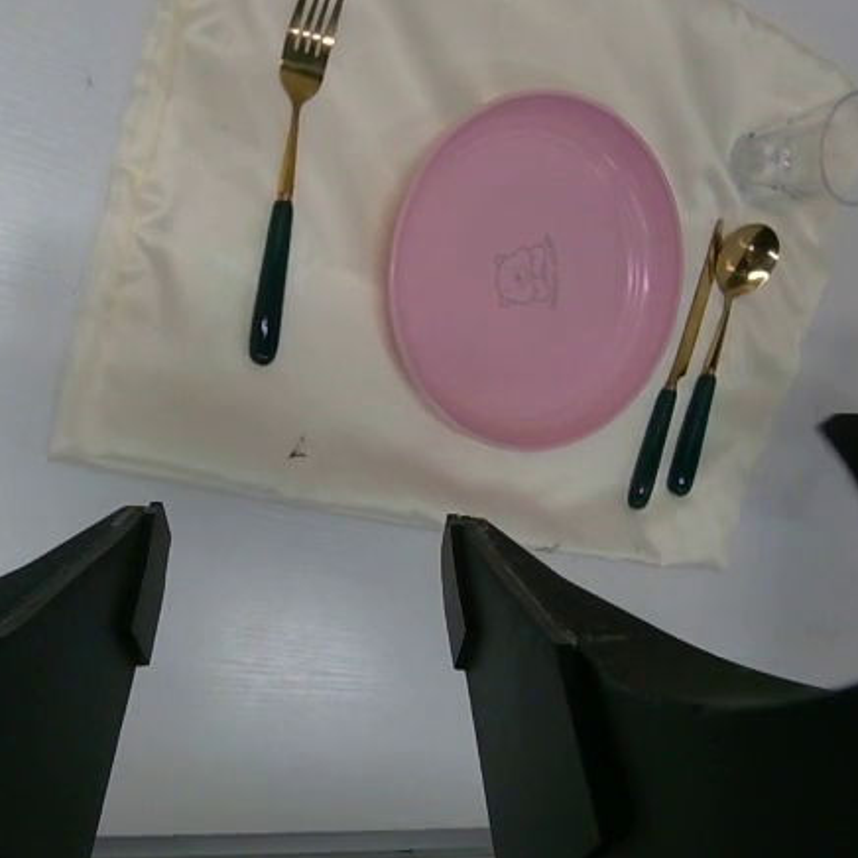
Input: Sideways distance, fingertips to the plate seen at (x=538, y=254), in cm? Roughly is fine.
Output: Right: 13 centimetres.
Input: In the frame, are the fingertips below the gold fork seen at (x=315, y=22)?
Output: Yes.
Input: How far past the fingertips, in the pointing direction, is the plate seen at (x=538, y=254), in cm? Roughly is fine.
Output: 29 centimetres.
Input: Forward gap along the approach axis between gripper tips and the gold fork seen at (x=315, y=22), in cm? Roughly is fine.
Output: 32 centimetres.
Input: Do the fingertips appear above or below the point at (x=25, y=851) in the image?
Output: Above.
